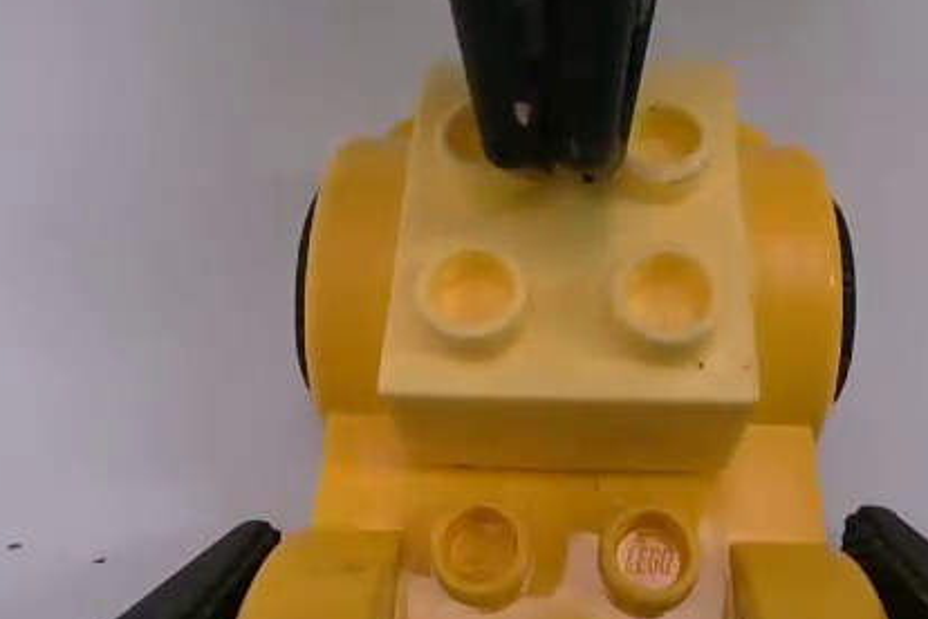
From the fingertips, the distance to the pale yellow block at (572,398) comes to 3.1 cm.
